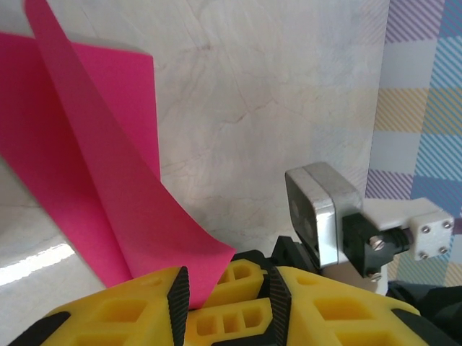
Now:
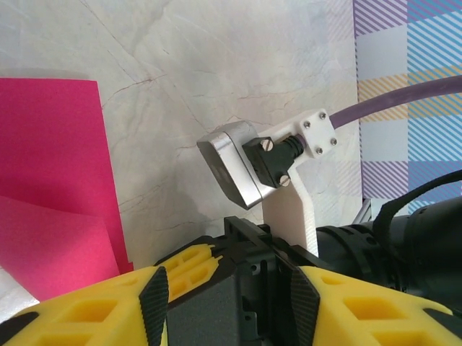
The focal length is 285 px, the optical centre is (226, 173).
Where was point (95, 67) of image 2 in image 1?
[165, 23]
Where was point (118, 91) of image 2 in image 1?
[180, 53]
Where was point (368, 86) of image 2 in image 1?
[388, 96]
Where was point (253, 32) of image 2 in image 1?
[301, 19]
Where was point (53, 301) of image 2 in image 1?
on the gripper
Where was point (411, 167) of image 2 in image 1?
[416, 182]
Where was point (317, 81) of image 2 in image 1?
[346, 81]
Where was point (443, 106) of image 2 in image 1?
[458, 126]
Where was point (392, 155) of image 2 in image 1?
[399, 167]
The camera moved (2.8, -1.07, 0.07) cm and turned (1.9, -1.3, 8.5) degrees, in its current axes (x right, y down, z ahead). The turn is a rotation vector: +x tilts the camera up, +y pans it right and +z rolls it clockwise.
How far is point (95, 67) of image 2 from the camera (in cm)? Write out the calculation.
In image 1: (165, 23)
Lens distortion: small
With the camera's turn undone = (165, 23) rotated by (-1.9, 1.3, -8.5) degrees = (152, 45)
Disparity in x = 152 − 95 = 57 px
Pixels from centre = 152 − 226 = -74 px
Depth = (focal length × move right − pixels from centre × move ahead) / disparity = (285 × 2.8 − (-74) × 0.07) / 57 = (798 − (-5.18)) / 57 = 803.18 / 57 = 14.1 cm
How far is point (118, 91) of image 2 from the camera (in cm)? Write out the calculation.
In image 1: (180, 53)
Lens distortion: small
With the camera's turn undone = (180, 53) rotated by (-1.9, 1.3, -8.5) degrees = (171, 72)
Disparity in x = 171 − 118 = 53 px
Pixels from centre = 171 − 226 = -55 px
Depth = (focal length × move right − pixels from centre × move ahead) / disparity = (285 × 2.8 − (-55) × 0.07) / 53 = (798 − (-3.85)) / 53 = 801.85 / 53 = 15.1 cm
